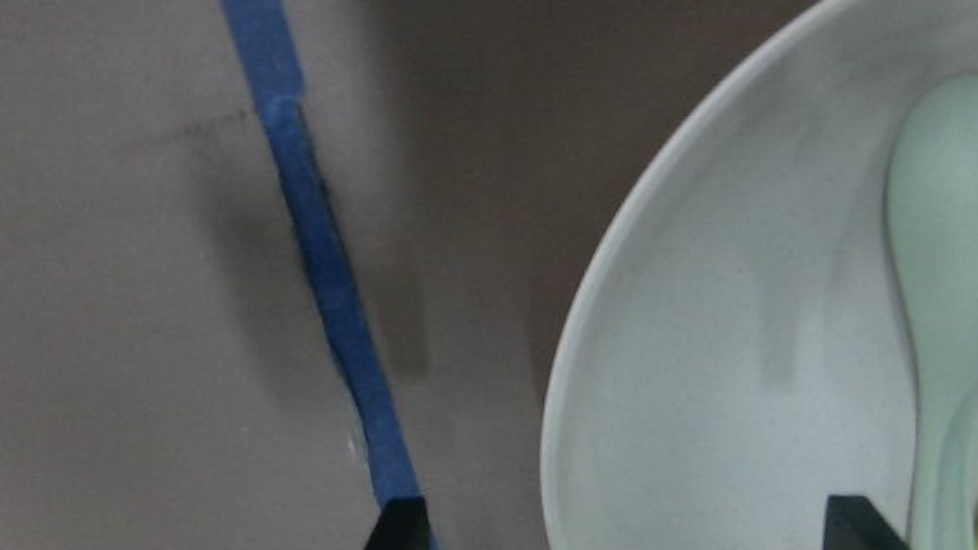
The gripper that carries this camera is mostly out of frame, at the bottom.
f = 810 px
how far to strafe and how far to raise or lower to aim at the spoon located at (x=968, y=184)
In millimetres, please.
right by 71 millimetres / up by 65 millimetres
Work out how far the spoon located at (x=968, y=184) is from the camera's viewpoint. In millimetres, please.
170 millimetres
